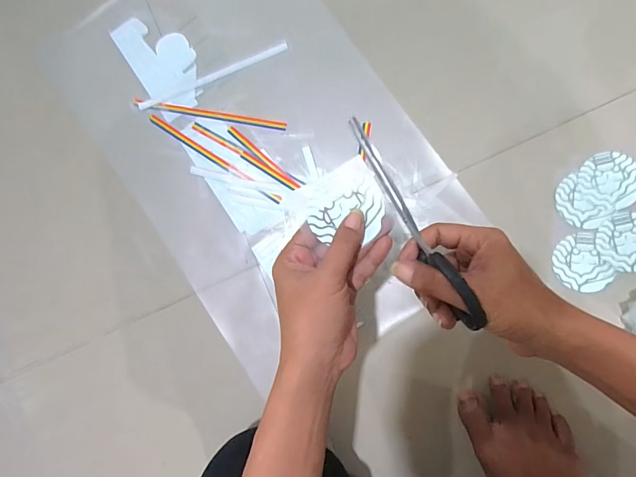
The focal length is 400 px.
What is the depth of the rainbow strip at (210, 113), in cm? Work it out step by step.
Opposite edges: (133, 102), (286, 127)
Real size ≈ 21.4 cm
Apparent size = √((286 − 133)² + (127 − 102)²) = 155 px
Distance from the camera = focal length × real size ÷ apparent size = 400 × 21.4 ÷ 155 = 55.2 cm
